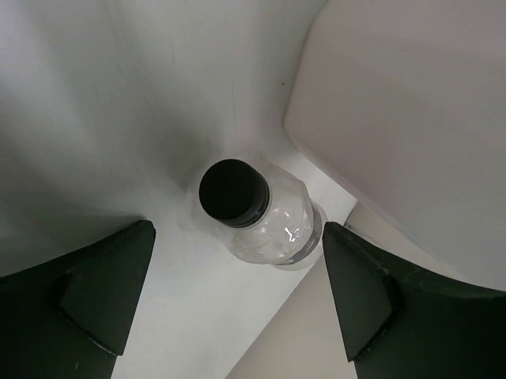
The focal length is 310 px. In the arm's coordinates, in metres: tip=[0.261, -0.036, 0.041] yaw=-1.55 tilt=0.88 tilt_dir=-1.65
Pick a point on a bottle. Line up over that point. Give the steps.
Bottle: at (271, 223)
Where the gripper would land: (235, 227)
Gap right in the image ~ 0.016 m
Gap up in the image ~ -0.008 m
Image right, in the arm's axes = (cos(yaw), sin(yaw)) = (cos(-1.55), sin(-1.55)) = (0.021, -1.000)
Image up, in the arm's axes = (-sin(yaw), cos(yaw)) = (1.000, 0.021)
Move = gap right * image right + gap up * image up = 0.016 * (0.021, -1.000) + (-0.008) * (1.000, 0.021) = (-0.008, -0.016) m
New position = tip + move = (0.261, -0.036) + (-0.008, -0.016) = (0.253, -0.052) m
Distance to move = sqrt((-0.008)**2 + (-0.016)**2) = 0.018 m
Lined up to begin with (within 0.02 m)? 0.018 < 0.02, so yes
